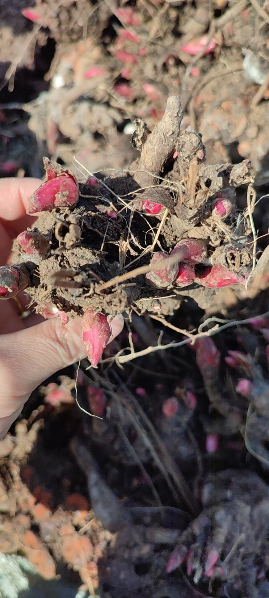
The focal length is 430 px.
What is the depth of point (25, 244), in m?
0.181
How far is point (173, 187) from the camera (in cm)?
19.7
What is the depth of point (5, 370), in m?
0.228
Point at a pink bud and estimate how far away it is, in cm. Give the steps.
Position in the image: (95, 335)
Edge pixels: (94, 311), (95, 365)
Apparent size = sqrt((95 - 94)**2 + (365 - 311)**2) = 54 px
Physical size ~ 2.3 cm
Depth = focal length * physical size / apparent size = 430 * 2.3 / 54 = 18.3 cm
